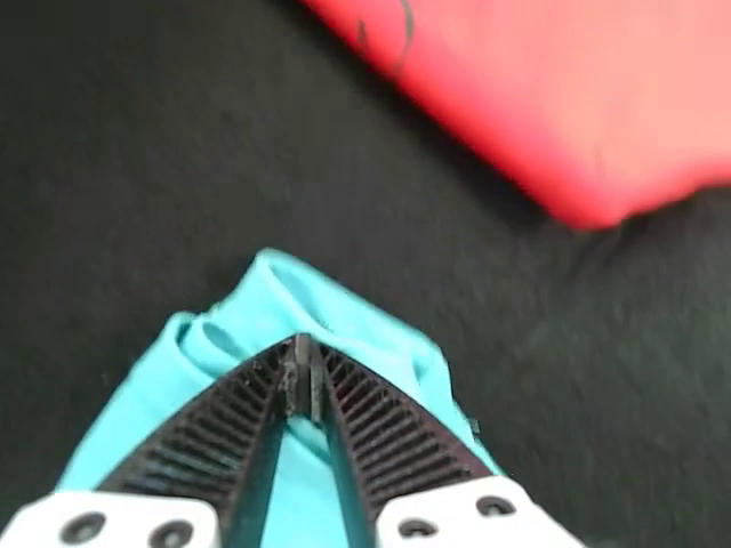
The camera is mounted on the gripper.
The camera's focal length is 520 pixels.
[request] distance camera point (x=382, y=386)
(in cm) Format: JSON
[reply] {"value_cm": 10.8}
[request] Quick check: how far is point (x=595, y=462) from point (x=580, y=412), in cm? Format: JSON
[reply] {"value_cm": 1.4}
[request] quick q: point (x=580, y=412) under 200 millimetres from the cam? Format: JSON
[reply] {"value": true}
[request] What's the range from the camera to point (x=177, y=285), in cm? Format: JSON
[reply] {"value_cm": 15.2}
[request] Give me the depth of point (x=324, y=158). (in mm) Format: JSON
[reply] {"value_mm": 152}
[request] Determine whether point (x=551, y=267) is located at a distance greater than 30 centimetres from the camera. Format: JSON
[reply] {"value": false}
